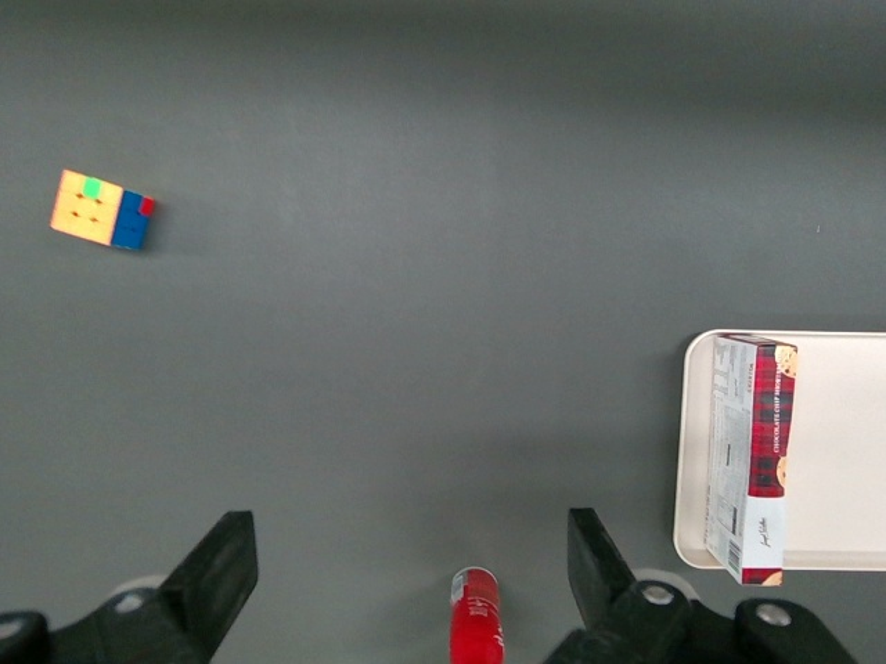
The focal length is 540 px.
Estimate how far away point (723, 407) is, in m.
0.562
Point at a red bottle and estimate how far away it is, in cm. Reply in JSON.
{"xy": [475, 619], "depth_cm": 50.9}
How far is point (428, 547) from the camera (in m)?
0.596
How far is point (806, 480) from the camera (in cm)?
59.6
